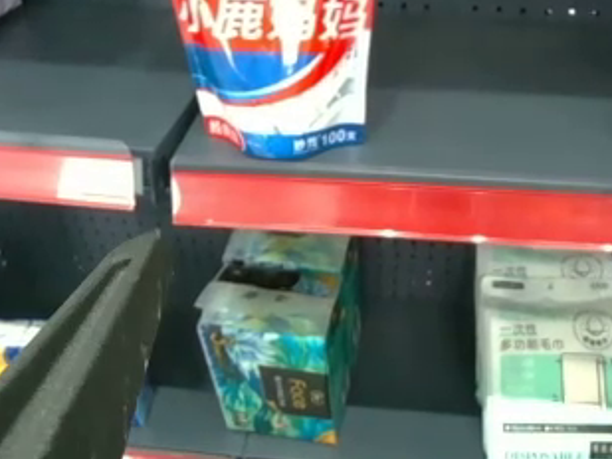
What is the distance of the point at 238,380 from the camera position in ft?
2.204

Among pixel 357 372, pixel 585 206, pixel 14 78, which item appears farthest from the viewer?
pixel 357 372

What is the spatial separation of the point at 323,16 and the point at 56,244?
0.624 metres

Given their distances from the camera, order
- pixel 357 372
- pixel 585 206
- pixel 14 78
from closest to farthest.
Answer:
1. pixel 585 206
2. pixel 14 78
3. pixel 357 372

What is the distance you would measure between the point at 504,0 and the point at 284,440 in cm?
51.7

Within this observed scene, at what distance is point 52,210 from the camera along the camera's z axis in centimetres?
90.0

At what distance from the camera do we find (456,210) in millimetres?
452

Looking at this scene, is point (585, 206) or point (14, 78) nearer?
point (585, 206)

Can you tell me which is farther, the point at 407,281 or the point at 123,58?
the point at 407,281

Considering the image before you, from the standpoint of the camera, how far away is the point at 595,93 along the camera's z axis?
546 millimetres

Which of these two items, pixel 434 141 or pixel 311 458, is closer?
pixel 434 141

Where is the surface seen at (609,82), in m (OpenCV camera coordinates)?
(0.269, -0.131, 0.562)

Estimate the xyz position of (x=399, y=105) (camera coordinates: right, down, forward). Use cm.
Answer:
(7.8, -10.1, 53.8)

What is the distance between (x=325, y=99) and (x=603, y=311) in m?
0.440

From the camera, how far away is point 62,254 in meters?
0.938

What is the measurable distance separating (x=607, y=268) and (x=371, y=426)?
1.106 ft

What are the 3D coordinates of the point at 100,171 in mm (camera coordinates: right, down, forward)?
(-143, -40, 480)

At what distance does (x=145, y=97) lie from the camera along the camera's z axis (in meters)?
0.547

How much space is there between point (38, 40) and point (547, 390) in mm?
620

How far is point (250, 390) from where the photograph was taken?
677mm

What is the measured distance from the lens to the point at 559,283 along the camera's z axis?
73.0 centimetres

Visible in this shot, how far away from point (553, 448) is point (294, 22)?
1.655 feet

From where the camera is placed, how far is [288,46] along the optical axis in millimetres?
451
